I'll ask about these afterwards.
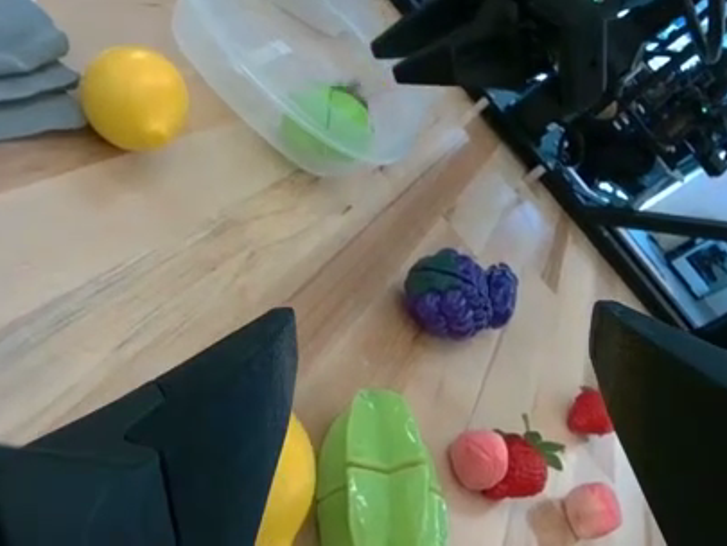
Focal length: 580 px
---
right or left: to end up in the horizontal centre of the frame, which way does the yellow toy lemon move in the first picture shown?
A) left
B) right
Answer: B)
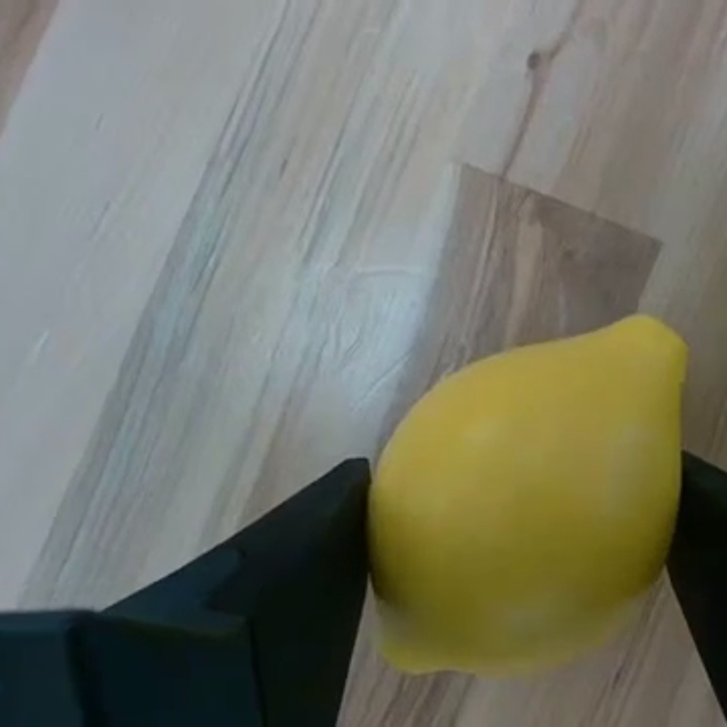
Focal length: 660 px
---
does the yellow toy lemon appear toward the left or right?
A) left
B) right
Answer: B)
